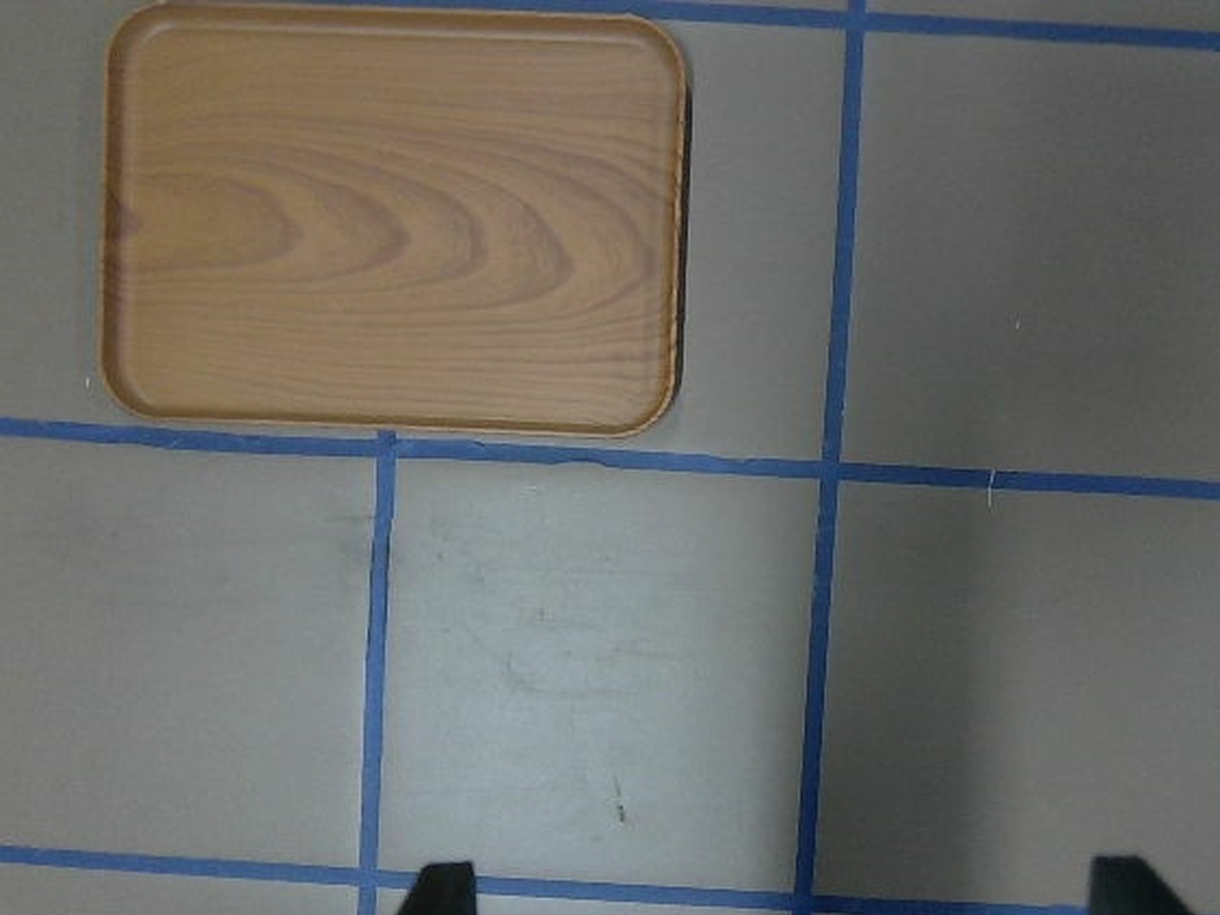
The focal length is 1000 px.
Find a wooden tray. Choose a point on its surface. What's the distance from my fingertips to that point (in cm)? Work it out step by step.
Where the fingertips would meet: at (775, 881), depth ≈ 16.0 cm
Wooden tray: at (386, 217), depth ≈ 53.5 cm
Ahead = object depth − fingertip depth = 53.5 − 16.0 = 37.5 cm
Right of the fingertips ≈ -18.1 cm
Down from the fingertips ≈ -21.9 cm
Straight-line distance = √(ahead² + right² + down²) = √(37.5² + (-18.1)² + (-21.9)²) = 47.0 cm
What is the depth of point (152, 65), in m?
0.531
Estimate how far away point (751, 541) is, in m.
0.543
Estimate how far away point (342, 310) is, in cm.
53.8
